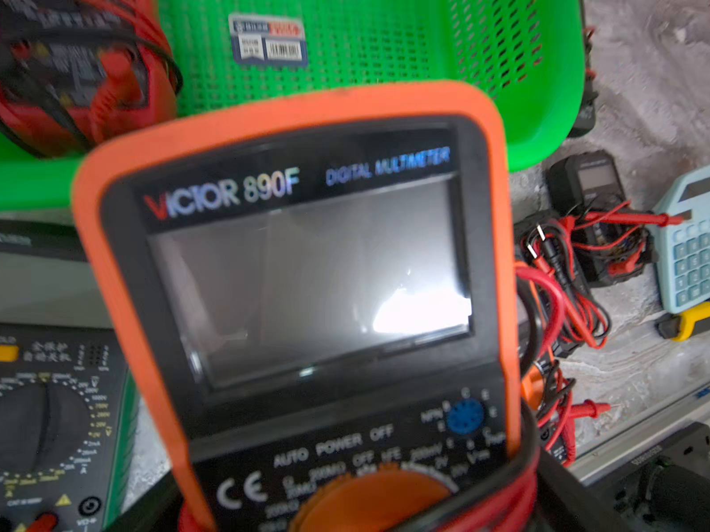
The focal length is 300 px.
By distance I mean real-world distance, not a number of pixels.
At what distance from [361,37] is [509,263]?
25.7 cm

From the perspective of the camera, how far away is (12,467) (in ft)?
0.51

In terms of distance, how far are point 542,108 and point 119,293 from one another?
22.7cm

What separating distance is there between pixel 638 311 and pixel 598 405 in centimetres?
17.4

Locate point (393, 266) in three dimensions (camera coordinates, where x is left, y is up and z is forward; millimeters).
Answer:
(-7, 0, 57)

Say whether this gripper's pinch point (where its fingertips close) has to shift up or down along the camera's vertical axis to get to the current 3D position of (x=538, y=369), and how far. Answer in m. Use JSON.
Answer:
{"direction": "down", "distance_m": 0.026}

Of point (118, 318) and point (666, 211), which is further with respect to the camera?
point (666, 211)

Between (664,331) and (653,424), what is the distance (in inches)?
3.86

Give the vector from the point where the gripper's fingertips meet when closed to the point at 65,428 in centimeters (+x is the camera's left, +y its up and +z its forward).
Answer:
(16.1, -3.0, 7.1)

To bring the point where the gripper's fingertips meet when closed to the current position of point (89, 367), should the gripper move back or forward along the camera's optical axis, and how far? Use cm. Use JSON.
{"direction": "forward", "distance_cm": 7.7}

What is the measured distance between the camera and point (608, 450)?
299 mm

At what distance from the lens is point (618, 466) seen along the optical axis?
29.9 cm

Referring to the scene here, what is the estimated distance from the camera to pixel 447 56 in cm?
26.0

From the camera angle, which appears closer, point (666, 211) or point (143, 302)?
point (143, 302)

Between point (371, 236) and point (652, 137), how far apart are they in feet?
1.53

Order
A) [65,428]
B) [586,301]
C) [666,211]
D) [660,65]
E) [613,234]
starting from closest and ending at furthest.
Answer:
[65,428] < [586,301] < [613,234] < [666,211] < [660,65]

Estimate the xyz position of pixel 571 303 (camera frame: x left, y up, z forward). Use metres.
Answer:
(-0.178, -0.029, 0.239)

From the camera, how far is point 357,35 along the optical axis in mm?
246

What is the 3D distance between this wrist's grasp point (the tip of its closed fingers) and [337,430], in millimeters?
46

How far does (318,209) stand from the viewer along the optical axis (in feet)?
0.17

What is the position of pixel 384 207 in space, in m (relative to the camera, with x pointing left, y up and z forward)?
(-0.005, 0.010, 0.054)

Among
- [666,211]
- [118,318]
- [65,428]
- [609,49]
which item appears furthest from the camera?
[609,49]

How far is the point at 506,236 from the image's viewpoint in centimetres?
5.9

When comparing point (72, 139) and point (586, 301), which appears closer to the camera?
point (72, 139)

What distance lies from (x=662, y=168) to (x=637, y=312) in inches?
6.50

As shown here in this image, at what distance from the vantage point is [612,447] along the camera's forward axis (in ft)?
0.99

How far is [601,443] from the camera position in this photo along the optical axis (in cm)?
29.8
